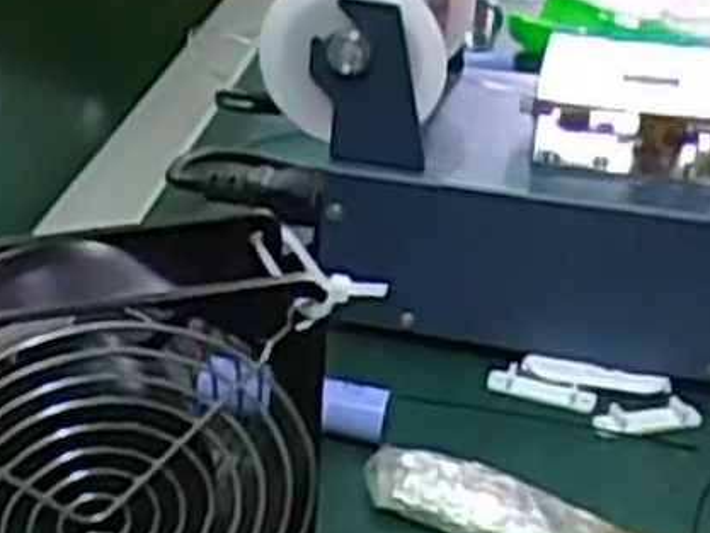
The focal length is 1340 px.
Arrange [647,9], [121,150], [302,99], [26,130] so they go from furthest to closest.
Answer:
[26,130] > [647,9] > [121,150] > [302,99]

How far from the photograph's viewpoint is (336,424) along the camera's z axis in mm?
461

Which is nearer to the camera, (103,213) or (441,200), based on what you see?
(441,200)

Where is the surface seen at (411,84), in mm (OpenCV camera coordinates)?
(19, -63, 471)

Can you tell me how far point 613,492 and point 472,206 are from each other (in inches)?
4.25

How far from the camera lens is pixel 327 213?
498 millimetres

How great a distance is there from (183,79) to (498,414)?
1.083ft

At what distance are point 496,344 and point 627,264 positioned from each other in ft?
0.19

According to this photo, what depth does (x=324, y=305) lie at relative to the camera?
0.33 meters

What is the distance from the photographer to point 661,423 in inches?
18.97

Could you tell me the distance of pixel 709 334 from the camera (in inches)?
19.19

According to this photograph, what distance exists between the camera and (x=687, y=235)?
1.550 feet

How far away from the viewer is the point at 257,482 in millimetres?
344

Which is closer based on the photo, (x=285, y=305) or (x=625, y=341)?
(x=285, y=305)

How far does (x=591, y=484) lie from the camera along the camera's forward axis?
0.45 meters

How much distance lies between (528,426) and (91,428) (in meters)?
0.20

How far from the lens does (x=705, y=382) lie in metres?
0.50

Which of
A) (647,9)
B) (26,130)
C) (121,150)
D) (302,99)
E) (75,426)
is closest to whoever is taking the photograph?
(75,426)

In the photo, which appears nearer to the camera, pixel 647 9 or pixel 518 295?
pixel 518 295

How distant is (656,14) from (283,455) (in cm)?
57.5

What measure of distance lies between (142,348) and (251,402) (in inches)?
1.28

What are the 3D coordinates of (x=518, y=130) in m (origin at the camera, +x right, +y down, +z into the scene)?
(0.059, -0.050, 0.500)

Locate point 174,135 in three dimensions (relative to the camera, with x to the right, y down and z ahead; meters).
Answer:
(-0.098, -0.071, 0.724)
